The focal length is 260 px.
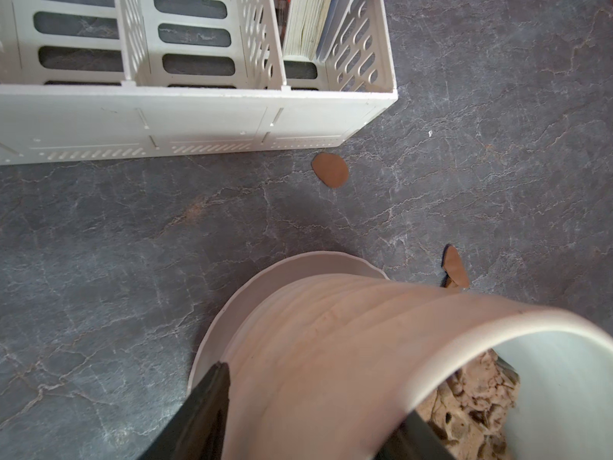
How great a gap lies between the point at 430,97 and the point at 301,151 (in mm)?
181

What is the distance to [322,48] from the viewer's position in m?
0.234

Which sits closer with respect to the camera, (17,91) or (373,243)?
(17,91)

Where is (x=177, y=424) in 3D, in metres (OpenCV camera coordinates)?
(-0.033, 0.047, 0.065)

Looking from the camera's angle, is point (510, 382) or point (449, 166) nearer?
point (510, 382)

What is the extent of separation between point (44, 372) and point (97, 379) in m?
0.032

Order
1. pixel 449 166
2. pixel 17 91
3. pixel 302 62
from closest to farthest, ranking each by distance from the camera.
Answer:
pixel 17 91, pixel 302 62, pixel 449 166

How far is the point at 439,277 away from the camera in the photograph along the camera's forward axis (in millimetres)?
302

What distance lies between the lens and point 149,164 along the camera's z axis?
19.8 centimetres

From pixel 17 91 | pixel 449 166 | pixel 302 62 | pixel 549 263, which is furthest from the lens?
pixel 549 263

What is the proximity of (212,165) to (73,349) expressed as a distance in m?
0.161

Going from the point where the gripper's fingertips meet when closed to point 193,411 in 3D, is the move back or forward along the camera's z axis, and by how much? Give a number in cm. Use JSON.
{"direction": "back", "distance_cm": 2.7}

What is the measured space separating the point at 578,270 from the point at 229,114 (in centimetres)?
52.5

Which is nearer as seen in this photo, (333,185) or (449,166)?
(333,185)

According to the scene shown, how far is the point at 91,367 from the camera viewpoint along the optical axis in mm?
178

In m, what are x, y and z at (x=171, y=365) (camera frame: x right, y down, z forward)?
(-0.105, 0.099, 0.197)

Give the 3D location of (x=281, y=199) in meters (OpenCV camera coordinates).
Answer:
(-0.023, -0.027, 0.237)

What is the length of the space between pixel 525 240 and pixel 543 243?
37 millimetres

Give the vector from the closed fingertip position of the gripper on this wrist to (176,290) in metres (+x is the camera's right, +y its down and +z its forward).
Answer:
(-0.099, -0.005, 0.105)

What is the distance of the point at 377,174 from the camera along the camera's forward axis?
27.8 centimetres

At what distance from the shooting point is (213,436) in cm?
7.8

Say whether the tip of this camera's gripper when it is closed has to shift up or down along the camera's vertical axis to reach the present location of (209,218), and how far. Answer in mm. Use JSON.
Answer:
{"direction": "up", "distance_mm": 59}

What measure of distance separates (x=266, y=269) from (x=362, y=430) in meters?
0.169

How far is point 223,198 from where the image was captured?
218 mm

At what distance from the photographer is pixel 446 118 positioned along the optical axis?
320mm

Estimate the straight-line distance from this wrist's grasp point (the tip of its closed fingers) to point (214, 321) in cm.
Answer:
13.6

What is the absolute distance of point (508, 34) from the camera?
1.214 feet
